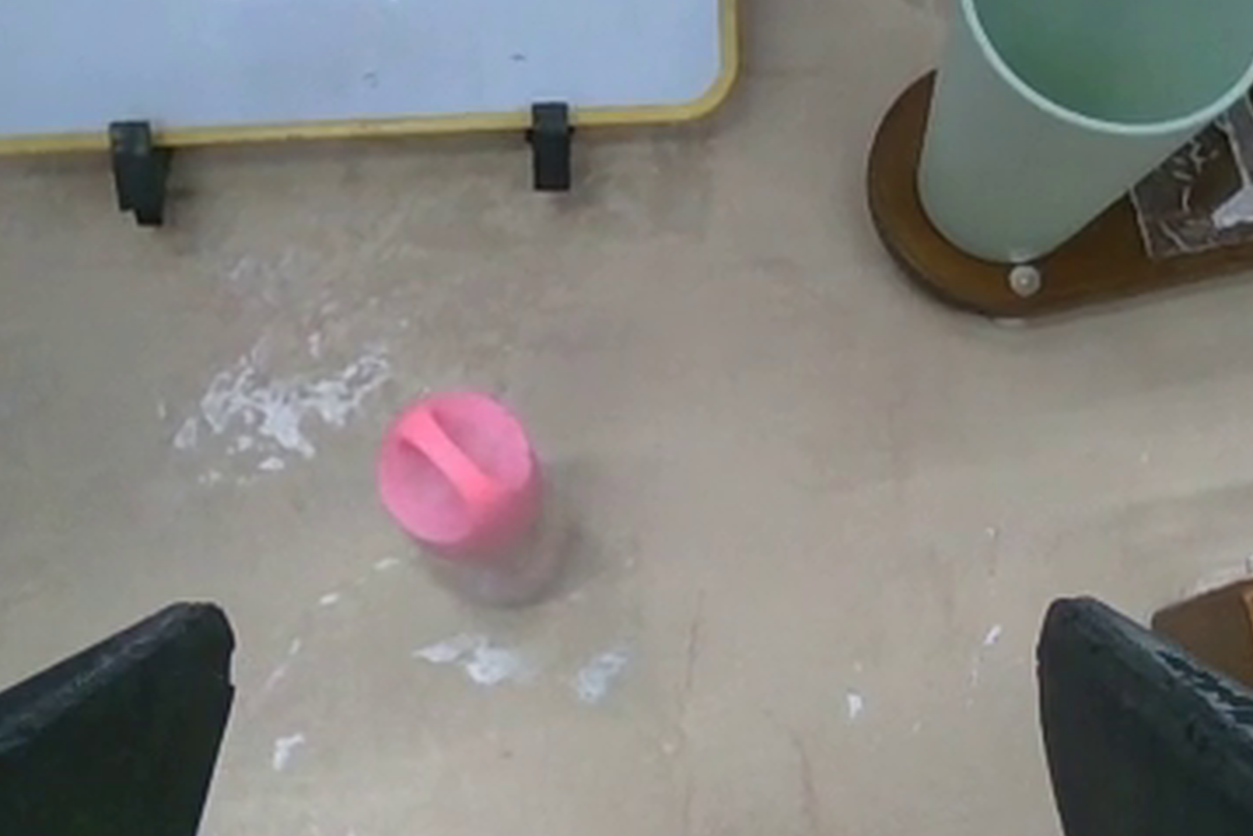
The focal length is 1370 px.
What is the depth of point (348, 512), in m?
0.476
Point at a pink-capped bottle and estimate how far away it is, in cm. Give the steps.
Pixel: (460, 470)
Opposite edges: (410, 533), (539, 469)
Size in the image = sqrt((539 - 410)^2 + (533 - 469)^2) = 144 px
True size: about 3.7 cm
Distance = focal length * true size / size in the image = 1370 * 3.7 / 144 = 35.2 cm
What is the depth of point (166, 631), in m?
0.132
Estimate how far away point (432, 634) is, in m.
0.466
